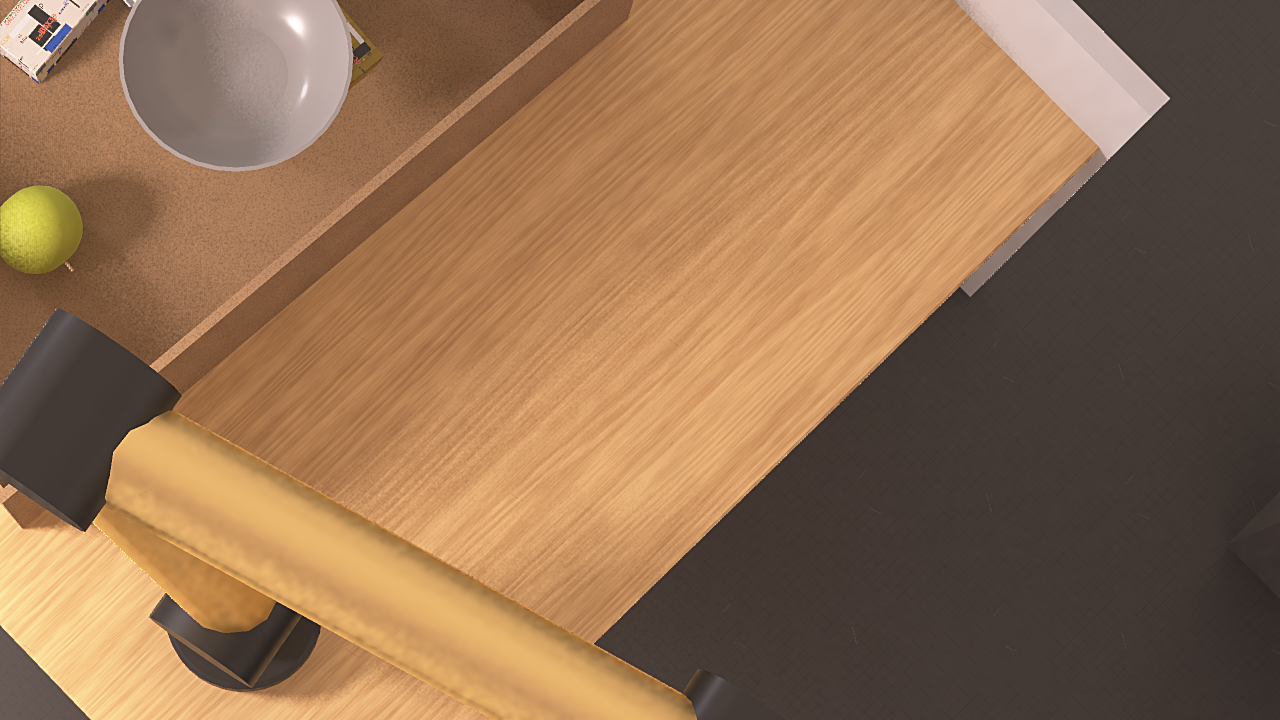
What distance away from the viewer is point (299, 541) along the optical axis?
2108 millimetres

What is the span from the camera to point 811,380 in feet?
9.21

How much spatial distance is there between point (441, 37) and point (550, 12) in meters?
0.09

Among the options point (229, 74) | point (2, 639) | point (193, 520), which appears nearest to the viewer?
point (193, 520)

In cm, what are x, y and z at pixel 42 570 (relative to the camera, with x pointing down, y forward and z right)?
(15.6, 274.0, -44.3)

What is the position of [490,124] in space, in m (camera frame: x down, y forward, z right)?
(-0.177, 2.773, -0.112)

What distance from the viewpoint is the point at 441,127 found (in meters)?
2.64

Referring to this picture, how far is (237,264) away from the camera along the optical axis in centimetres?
278.3

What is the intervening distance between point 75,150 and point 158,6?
17.2 centimetres

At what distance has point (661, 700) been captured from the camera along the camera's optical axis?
2170 millimetres

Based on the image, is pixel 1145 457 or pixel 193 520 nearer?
pixel 193 520

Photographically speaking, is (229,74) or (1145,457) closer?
(229,74)

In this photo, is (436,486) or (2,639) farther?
(2,639)

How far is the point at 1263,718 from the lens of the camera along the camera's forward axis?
3.45 meters

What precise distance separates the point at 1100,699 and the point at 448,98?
0.99 meters

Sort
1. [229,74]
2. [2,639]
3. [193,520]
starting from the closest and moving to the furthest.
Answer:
1. [193,520]
2. [229,74]
3. [2,639]

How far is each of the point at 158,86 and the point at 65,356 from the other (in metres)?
0.63

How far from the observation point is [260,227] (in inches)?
109.79

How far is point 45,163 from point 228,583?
0.49 meters

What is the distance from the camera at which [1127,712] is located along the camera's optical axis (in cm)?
343.7

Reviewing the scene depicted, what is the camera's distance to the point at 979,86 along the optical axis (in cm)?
285.4

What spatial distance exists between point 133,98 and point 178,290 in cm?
19.1

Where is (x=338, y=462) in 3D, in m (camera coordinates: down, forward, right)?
(0.077, 2.770, -0.226)
